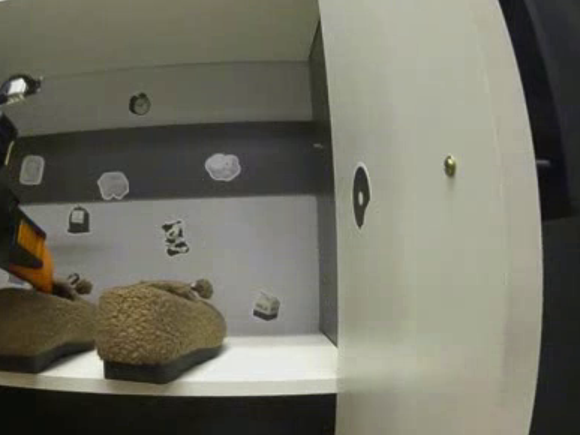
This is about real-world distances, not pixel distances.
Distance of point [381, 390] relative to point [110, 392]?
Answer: 25 centimeters
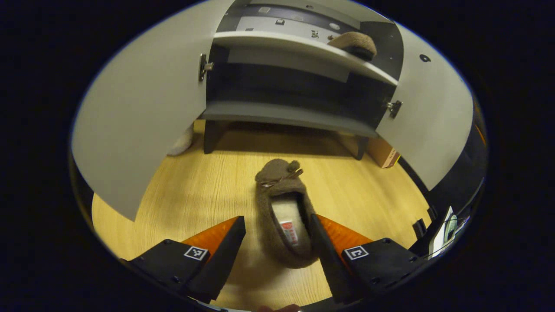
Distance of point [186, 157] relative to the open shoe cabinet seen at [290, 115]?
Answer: 29 centimeters
